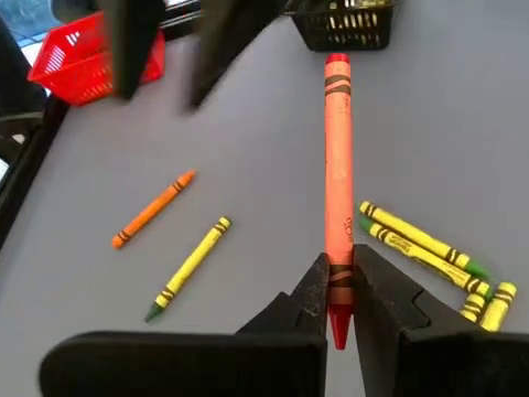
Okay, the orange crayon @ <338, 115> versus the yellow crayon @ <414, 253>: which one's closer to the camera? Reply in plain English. Closer: the orange crayon
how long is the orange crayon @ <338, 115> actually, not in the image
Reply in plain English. I make the orange crayon @ <338, 115> about 3.4 inches.
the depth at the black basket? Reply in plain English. About 13.9 inches.
